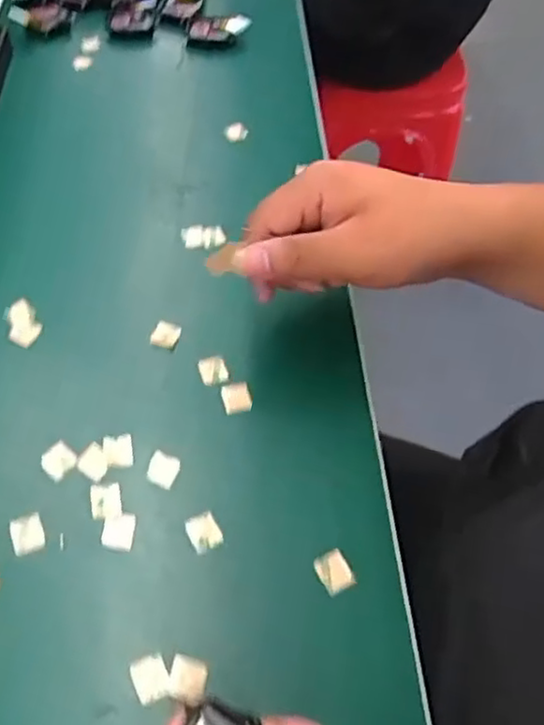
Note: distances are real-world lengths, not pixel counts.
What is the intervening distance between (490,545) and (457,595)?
3.1 cm

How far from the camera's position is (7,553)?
326 millimetres

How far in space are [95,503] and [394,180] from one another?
0.23m

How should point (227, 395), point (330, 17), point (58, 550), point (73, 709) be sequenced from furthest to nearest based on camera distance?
point (330, 17)
point (227, 395)
point (58, 550)
point (73, 709)

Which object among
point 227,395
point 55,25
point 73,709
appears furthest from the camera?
point 55,25

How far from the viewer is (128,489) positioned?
354 millimetres

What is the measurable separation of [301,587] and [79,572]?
0.362 feet

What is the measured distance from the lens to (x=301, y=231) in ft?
1.18

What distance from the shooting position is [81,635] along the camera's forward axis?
316 millimetres

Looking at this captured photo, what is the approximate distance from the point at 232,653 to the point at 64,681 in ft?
0.26

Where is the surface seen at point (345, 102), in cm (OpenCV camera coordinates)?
(11.8, -43.8, 112.5)

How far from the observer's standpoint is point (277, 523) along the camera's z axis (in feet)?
1.18

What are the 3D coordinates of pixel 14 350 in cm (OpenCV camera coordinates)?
(-16.0, -0.7, 39.6)

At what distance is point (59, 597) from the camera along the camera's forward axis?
323mm

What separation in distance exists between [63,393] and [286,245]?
0.16m

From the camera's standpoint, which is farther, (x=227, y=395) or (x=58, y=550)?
(x=227, y=395)

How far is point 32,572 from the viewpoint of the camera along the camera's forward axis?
1.068 ft

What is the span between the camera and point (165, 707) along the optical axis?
0.30m

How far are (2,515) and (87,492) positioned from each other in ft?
0.15

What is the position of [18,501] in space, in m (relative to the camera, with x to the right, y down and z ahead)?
(-0.135, 0.074, 0.342)

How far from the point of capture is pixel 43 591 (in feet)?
1.06

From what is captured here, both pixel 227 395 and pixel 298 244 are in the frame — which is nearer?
pixel 298 244

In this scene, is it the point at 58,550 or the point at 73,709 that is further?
the point at 58,550
